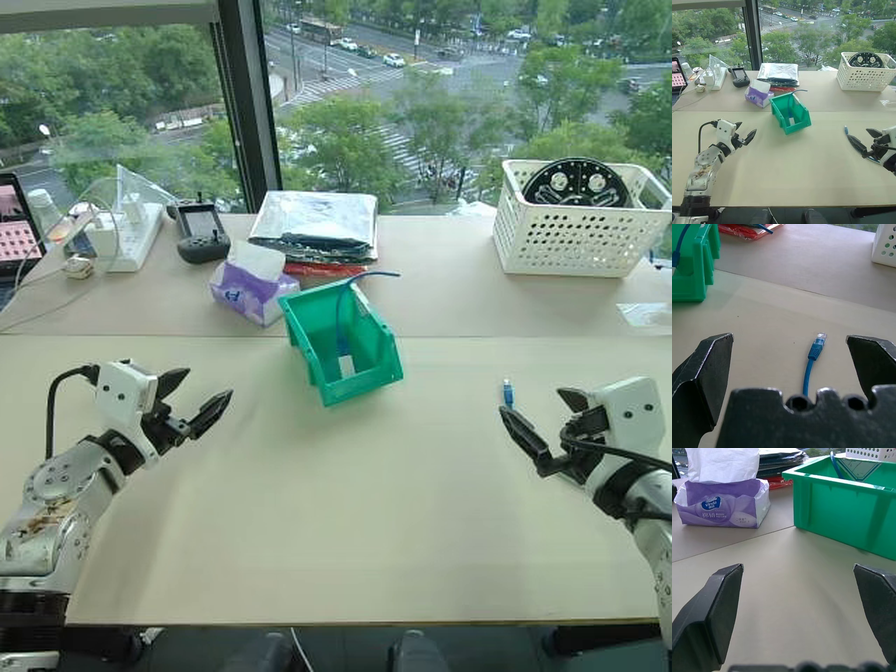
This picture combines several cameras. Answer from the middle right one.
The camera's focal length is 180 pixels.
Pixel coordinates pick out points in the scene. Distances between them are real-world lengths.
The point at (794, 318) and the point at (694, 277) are 141 mm apart.
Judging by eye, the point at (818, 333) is 216 mm from the camera.
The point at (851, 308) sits 251 mm from the camera.
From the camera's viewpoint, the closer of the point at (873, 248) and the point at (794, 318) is the point at (794, 318).
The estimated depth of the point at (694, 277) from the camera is 235 mm.
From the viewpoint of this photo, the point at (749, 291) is 263 mm away.
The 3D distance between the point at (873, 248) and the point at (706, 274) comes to 309 mm.
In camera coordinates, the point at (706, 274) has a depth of 258 mm.
